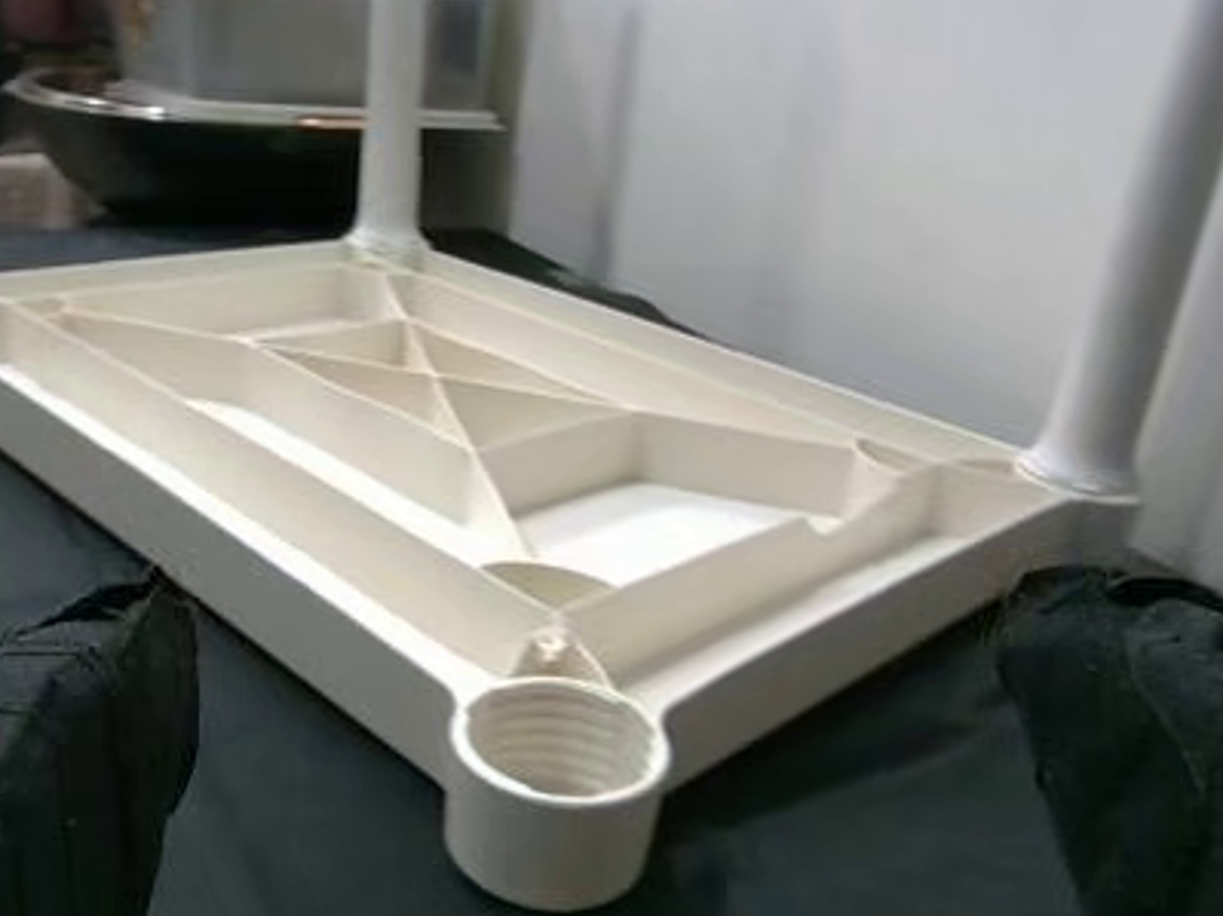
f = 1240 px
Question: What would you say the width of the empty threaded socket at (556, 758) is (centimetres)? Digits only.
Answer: 5.1

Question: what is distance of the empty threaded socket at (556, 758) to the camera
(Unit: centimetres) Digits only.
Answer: 30.5

